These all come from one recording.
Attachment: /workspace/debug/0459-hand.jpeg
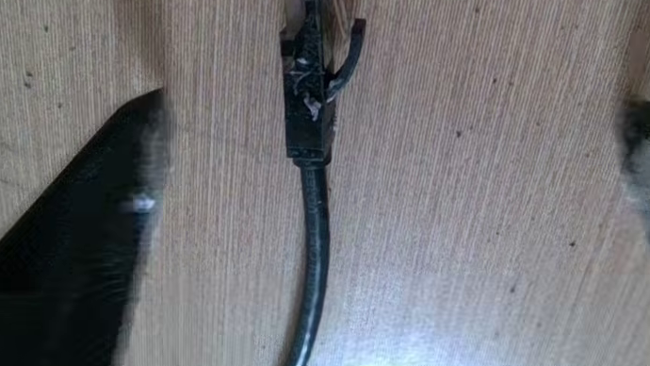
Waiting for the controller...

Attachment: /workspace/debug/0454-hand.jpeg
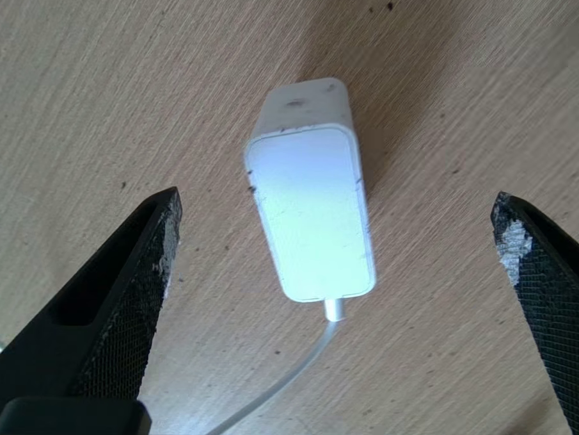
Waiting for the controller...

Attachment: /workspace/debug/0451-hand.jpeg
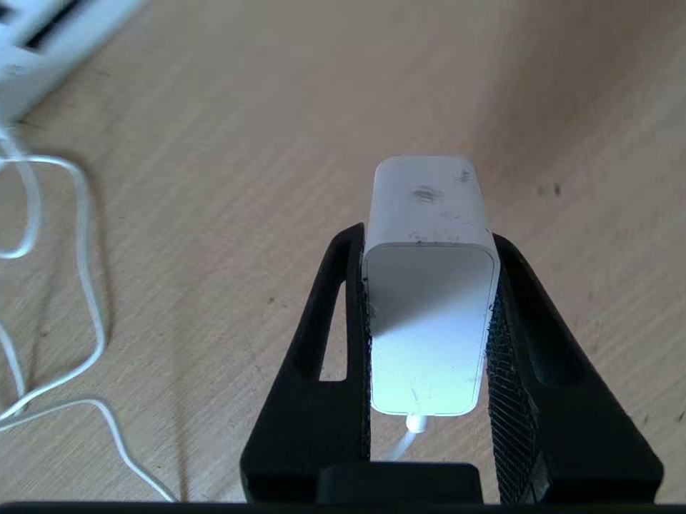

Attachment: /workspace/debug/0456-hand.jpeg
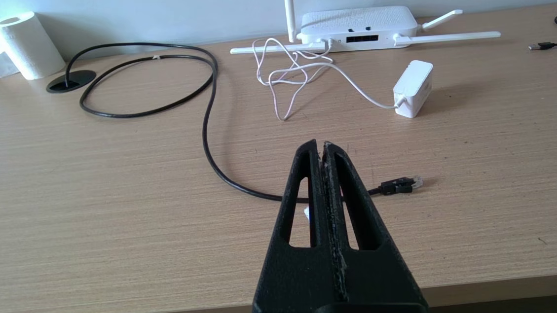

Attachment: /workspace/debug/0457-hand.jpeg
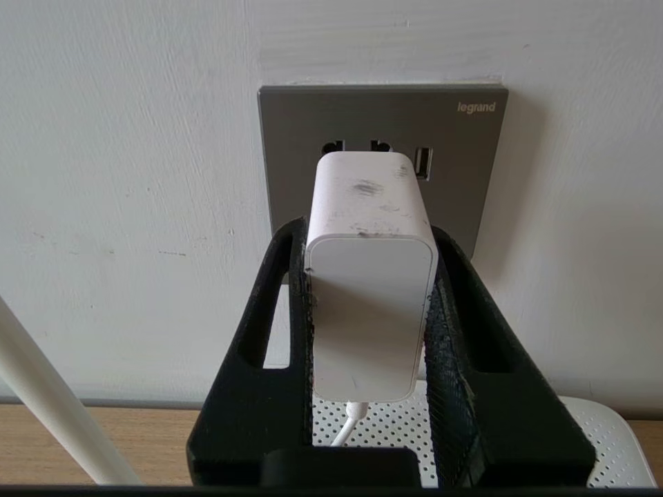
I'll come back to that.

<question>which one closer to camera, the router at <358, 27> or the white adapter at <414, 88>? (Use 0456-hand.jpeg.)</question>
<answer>The white adapter</answer>
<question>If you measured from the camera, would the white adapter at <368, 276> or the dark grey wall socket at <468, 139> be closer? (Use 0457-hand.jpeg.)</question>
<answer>The white adapter</answer>
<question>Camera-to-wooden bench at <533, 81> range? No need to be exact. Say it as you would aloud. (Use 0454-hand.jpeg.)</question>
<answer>Fifteen centimetres</answer>
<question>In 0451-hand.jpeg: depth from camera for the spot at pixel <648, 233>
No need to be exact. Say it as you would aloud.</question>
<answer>Eighteen centimetres</answer>
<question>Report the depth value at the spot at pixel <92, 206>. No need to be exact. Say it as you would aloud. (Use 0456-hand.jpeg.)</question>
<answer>Thirty-seven centimetres</answer>
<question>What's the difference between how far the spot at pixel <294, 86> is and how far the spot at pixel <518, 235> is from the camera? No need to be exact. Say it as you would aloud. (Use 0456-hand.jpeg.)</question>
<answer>Twenty-four centimetres</answer>
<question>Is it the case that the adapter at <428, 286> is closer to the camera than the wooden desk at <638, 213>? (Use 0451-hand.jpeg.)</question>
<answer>Yes</answer>
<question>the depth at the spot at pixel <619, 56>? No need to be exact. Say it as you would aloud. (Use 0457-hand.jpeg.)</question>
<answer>Fifteen centimetres</answer>
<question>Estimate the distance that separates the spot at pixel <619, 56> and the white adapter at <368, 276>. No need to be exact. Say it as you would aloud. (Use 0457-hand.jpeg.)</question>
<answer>Twelve centimetres</answer>
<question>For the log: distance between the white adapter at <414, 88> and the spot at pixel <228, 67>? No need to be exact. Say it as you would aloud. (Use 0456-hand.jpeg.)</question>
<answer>Thirty-four centimetres</answer>
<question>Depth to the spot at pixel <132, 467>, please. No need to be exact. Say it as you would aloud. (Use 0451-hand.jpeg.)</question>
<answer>Twenty-five centimetres</answer>
